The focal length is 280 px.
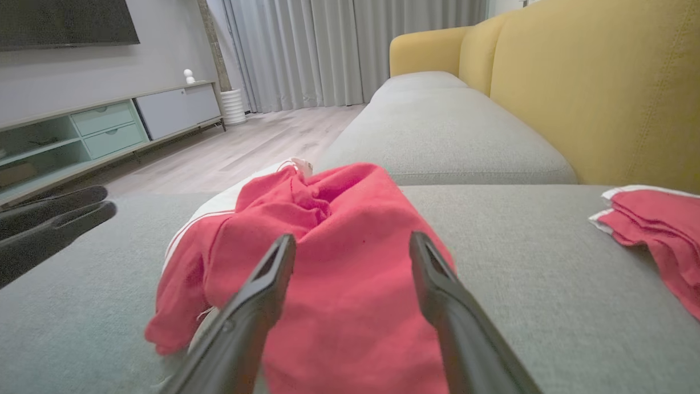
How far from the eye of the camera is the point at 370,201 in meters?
0.18

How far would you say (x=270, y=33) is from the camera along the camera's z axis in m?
3.58

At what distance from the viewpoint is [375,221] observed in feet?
0.57

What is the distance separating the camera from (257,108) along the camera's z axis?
4.00 m

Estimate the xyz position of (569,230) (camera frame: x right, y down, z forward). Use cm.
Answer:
(21.7, 3.3, 27.2)

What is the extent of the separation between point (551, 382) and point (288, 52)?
407.0 cm

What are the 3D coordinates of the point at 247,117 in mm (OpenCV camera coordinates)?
(-1354, -1044, 3763)

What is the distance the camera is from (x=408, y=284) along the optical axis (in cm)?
15.9

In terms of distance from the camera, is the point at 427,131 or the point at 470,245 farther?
the point at 427,131

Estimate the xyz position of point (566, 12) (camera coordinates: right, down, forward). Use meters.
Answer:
(0.517, -0.442, 0.680)

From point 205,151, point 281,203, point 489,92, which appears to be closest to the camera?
point 281,203

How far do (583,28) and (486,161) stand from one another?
358mm

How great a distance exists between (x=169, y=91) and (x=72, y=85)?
62.7 centimetres

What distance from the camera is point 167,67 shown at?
275.2 cm

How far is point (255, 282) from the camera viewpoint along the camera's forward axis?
0.263 feet

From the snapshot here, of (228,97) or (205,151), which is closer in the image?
(205,151)

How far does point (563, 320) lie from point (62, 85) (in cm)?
287.4

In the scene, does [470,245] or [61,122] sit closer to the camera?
[470,245]

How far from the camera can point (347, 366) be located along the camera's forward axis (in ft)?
0.45

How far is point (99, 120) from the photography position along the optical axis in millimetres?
1813

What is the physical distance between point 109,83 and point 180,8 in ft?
4.10

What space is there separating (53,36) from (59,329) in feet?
8.38

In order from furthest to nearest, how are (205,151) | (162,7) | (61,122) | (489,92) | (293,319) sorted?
(162,7), (205,151), (61,122), (489,92), (293,319)
